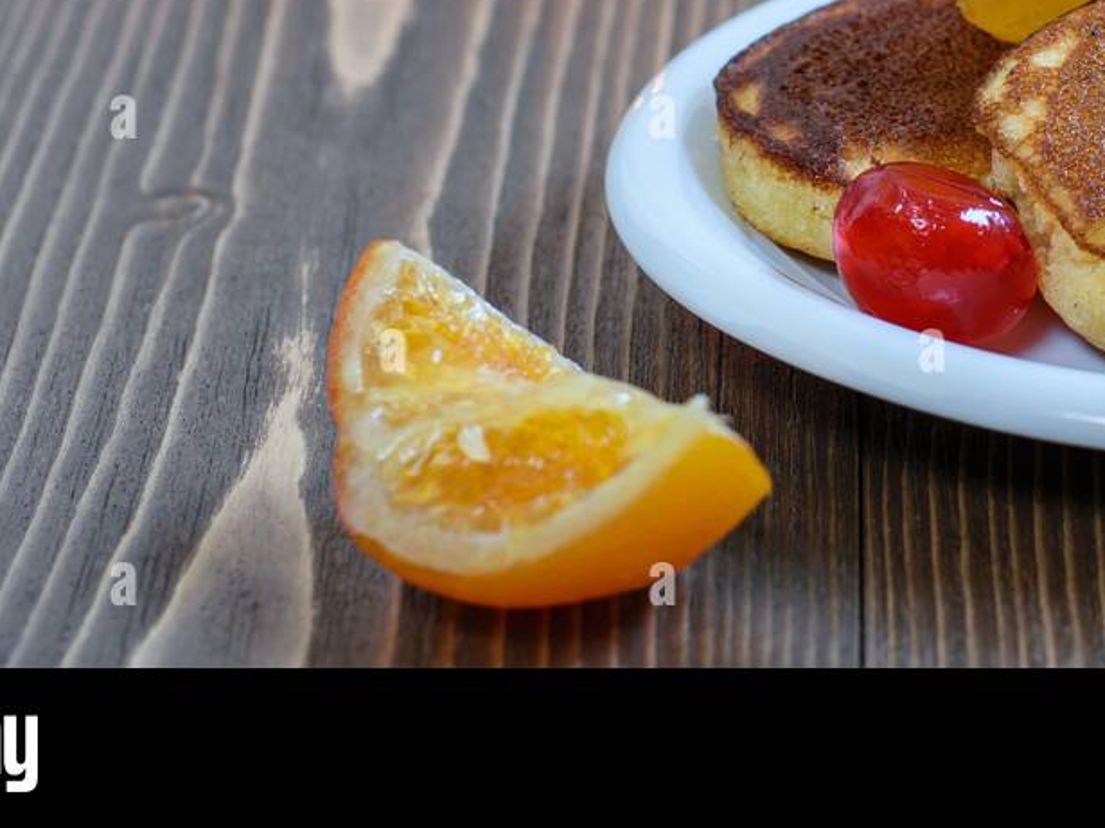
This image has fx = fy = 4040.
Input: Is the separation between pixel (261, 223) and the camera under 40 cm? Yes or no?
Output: No
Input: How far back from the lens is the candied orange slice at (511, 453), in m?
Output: 0.545 m
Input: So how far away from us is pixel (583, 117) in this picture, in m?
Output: 0.701 m
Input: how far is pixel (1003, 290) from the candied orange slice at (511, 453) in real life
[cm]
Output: 7.3 cm
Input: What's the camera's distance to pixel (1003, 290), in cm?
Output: 56.5 cm
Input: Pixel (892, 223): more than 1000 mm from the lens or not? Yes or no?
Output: No
